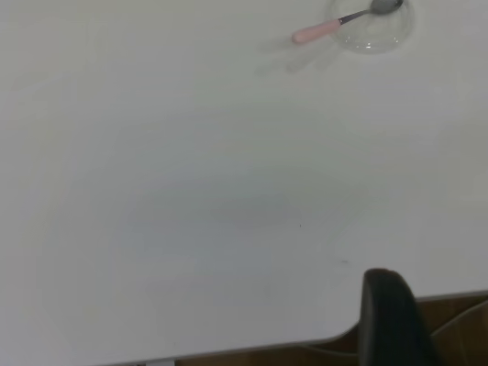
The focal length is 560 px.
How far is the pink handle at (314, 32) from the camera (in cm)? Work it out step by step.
Physical size: about 5.2 cm
Opposite edges: (292, 40), (340, 24)
Apparent size = sqrt((340 - 292)^2 + (40 - 24)^2) = 51 px
Distance = focal length * physical size / apparent size = 560 * 5.2 / 51 = 57.1 cm
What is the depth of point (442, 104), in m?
0.538
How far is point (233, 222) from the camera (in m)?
0.494
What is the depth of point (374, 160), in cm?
51.5
